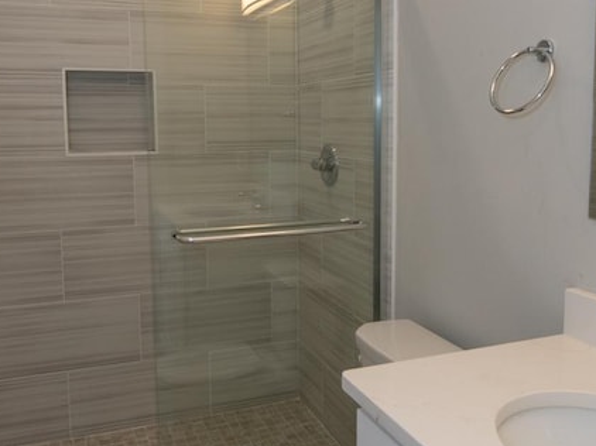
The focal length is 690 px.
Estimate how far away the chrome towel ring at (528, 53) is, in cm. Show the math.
Edges: (549, 39), (502, 117)
Actual span ≈ 20.3 cm
Apparent span = √((549 − 502)² + (117 − 39)²) = 91 px
Depth = focal length × actual span / apparent span = 690 × 20.3 / 91 = 153.9 cm
